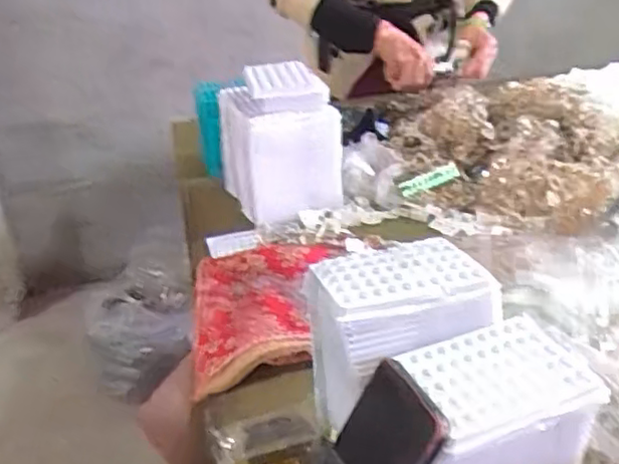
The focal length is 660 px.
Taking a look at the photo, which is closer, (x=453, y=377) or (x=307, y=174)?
(x=453, y=377)

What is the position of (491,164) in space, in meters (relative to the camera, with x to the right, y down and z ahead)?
(0.259, -0.096, 0.940)

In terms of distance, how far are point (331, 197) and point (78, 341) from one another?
110.2 centimetres

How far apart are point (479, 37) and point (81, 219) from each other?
4.281 feet

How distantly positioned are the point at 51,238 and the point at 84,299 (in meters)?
0.52

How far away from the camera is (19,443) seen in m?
1.58

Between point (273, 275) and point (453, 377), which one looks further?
point (273, 275)

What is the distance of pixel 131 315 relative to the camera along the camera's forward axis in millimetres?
1615

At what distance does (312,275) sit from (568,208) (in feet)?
1.62

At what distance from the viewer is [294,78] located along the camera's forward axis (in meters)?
0.91

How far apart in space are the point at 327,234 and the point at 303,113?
0.17m

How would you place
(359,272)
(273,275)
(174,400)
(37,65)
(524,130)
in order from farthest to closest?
(37,65) > (174,400) > (524,130) > (273,275) > (359,272)

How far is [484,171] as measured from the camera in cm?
97.5

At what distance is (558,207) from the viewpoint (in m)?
0.89

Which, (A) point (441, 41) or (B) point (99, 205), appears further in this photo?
(B) point (99, 205)

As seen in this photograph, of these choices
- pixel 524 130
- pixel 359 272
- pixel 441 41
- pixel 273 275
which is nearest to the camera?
pixel 359 272

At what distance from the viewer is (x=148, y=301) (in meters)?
1.66

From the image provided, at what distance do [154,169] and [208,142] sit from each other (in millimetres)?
890

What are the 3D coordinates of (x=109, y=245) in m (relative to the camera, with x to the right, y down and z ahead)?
(-0.608, 0.041, 2.010)

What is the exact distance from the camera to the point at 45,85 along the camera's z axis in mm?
1913

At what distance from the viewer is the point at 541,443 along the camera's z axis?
0.43 m

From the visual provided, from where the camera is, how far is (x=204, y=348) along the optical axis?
69.2 centimetres

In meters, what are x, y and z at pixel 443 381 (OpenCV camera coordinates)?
(0.091, 0.102, 0.451)
